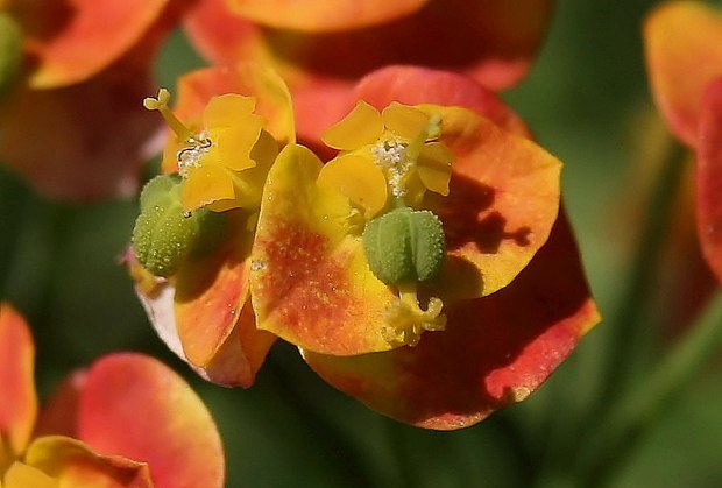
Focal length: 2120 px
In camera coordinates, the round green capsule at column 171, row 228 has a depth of 7.4cm.
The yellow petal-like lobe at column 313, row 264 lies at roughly 7.3cm from the camera.
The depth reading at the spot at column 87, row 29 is 8.7cm.
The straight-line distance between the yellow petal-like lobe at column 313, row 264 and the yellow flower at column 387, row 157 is 0.5cm.
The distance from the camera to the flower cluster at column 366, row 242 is 7.3cm.
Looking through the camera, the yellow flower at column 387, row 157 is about 7.4cm away.
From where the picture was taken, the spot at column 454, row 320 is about 7.5cm away.
